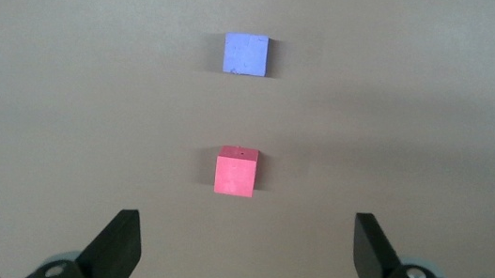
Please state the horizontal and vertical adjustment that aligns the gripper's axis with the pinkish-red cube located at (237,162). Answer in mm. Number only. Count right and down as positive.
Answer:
-41, 72
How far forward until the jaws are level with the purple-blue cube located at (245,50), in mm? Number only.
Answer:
376
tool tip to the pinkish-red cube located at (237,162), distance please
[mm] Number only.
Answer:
395
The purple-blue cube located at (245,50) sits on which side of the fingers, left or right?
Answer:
left
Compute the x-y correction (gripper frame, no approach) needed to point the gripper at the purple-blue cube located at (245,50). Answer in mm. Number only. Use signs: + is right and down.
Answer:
-27, -96
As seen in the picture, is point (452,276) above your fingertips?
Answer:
no
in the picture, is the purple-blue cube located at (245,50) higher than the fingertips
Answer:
yes
